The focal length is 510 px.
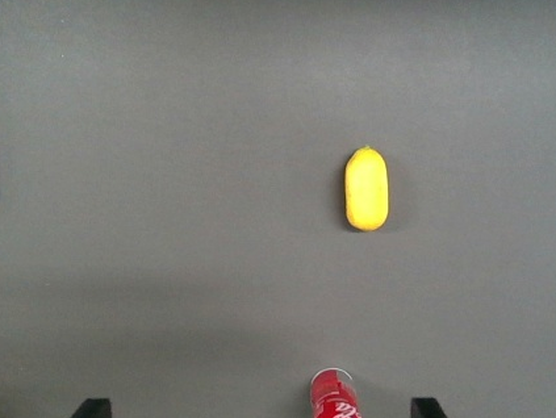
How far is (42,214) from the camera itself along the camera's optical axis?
0.579 m

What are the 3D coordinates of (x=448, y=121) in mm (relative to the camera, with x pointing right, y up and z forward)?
(190, 97, 564)

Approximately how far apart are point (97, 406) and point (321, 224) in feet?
1.500

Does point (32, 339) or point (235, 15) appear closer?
point (235, 15)

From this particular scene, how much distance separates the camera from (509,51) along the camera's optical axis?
55.5 cm

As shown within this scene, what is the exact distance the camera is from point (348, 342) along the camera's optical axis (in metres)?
0.593

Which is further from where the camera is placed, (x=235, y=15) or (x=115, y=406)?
(x=115, y=406)

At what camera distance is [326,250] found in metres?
0.581

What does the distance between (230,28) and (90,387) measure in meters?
0.448

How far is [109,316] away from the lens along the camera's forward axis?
0.592m

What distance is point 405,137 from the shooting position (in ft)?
1.856

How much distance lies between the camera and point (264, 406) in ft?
1.980

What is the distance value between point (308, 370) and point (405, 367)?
0.384 feet

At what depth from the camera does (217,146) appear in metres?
0.569

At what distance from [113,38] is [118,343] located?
346mm

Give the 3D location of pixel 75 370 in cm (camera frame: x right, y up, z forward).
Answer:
(-24.3, -19.3, 60.0)

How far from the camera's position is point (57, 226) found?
0.580 metres

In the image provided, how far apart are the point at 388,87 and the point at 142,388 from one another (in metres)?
0.452

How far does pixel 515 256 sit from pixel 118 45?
0.505m

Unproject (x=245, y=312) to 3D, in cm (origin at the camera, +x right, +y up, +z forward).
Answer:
(-3.8, -12.1, 59.0)
